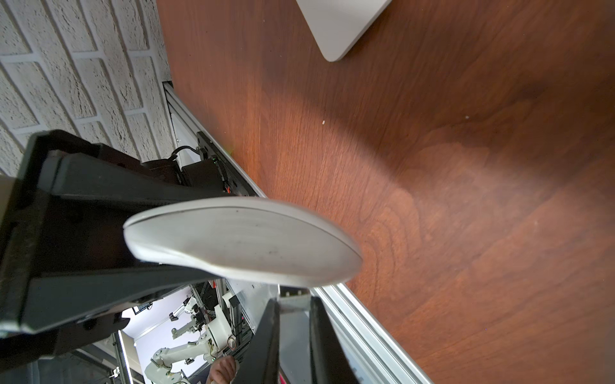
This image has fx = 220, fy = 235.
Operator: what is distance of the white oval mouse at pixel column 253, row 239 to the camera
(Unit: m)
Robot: About 0.082m from the camera.
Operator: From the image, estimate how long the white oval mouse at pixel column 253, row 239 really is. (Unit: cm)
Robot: Probably 10.0cm.
